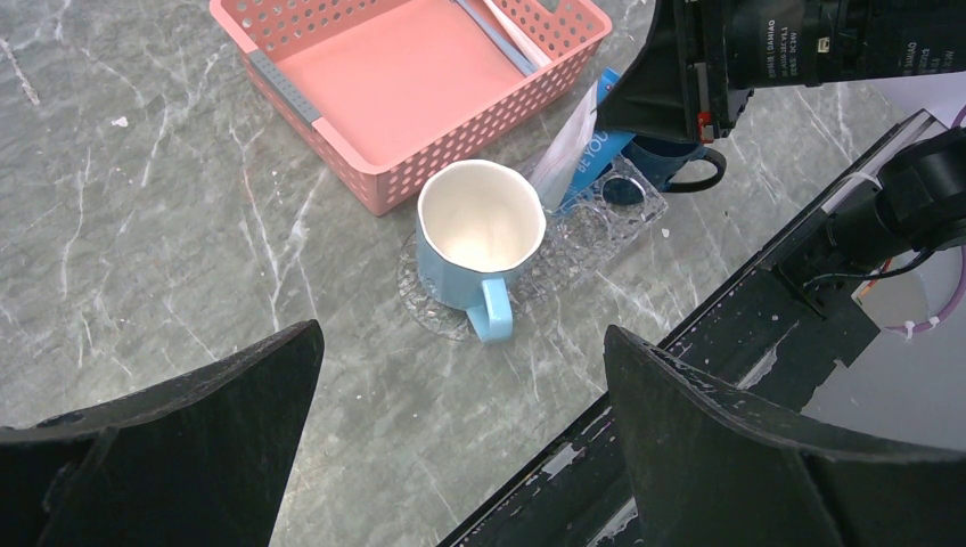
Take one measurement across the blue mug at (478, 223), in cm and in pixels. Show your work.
Real size ≈ 10.6 cm
Edge pixels: (452, 306), (498, 164)
Apparent size = √((498 − 452)² + (306 − 164)²) = 149 px
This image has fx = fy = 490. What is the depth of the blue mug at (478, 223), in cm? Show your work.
Depth = focal length × real size ÷ apparent size = 490 × 10.6 ÷ 149 = 34.9 cm
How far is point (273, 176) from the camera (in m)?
0.427
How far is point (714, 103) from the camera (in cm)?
27.4
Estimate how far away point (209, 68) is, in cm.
45.6
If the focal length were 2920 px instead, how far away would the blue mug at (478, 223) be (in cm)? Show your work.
Depth = focal length × real size ÷ apparent size = 2920 × 10.6 ÷ 149 = 207.7 cm
